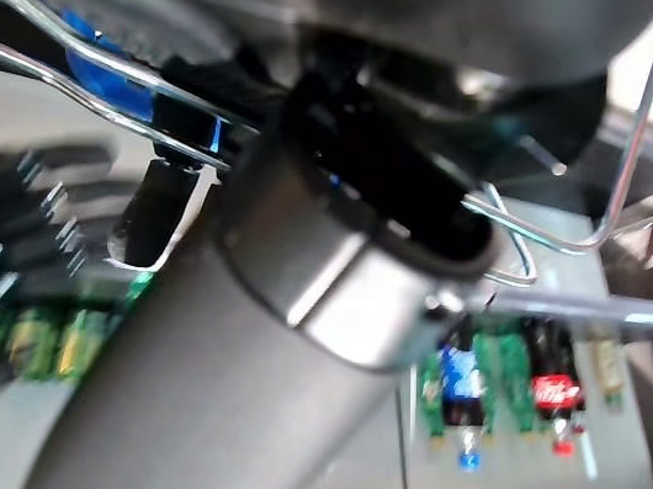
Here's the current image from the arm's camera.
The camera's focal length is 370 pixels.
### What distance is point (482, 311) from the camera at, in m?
0.563 m

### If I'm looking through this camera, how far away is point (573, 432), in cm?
81.8 cm

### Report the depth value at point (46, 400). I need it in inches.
19.7 in

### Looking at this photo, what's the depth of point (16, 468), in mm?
464 mm

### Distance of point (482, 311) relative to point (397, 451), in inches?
12.8 in

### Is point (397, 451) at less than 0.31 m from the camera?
no

